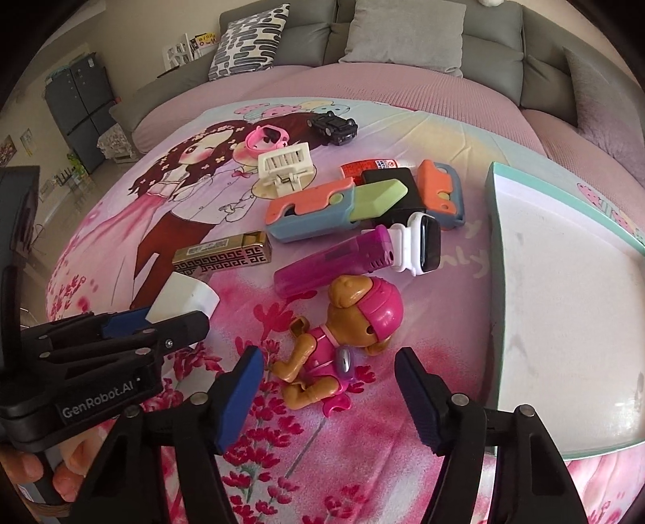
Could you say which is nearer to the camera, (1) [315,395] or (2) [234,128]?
(1) [315,395]

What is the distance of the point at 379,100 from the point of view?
1.151 ft

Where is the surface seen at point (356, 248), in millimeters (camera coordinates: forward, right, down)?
(119, 14, -17)

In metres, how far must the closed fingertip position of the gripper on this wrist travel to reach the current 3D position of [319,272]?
0.044

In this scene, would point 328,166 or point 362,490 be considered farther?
point 328,166

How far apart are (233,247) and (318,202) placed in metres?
0.066

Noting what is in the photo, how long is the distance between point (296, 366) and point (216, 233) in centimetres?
14.2

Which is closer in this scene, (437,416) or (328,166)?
(437,416)

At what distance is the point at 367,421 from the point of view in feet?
0.372

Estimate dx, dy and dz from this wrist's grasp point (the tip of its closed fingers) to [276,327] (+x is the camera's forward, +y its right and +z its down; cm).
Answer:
(1.9, -3.2, -1.0)

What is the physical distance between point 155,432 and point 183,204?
240 millimetres

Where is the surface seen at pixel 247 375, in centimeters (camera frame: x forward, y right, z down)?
(9.2, -3.2, 3.7)

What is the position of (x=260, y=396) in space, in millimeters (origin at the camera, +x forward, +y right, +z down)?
(125, -37, 62)

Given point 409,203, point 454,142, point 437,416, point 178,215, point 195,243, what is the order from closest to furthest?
point 437,416, point 409,203, point 195,243, point 178,215, point 454,142

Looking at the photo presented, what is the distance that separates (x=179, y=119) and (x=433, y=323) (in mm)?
946

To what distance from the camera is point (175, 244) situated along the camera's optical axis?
19.6 centimetres

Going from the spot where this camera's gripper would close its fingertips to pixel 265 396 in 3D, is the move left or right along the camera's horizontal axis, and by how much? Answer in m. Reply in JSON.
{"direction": "left", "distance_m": 0.035}

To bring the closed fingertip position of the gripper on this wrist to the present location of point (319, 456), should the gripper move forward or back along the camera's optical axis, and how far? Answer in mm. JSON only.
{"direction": "back", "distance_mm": 24}

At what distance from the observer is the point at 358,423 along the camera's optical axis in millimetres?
113

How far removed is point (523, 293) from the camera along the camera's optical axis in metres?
0.135

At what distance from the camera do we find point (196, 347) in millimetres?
145

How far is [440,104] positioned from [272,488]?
0.556 metres

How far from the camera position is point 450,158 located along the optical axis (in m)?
0.220

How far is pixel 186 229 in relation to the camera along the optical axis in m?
0.204

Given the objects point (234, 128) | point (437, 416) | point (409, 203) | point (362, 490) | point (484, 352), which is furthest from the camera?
point (234, 128)

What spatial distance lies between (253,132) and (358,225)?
20.8cm

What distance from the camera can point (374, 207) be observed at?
14.8cm
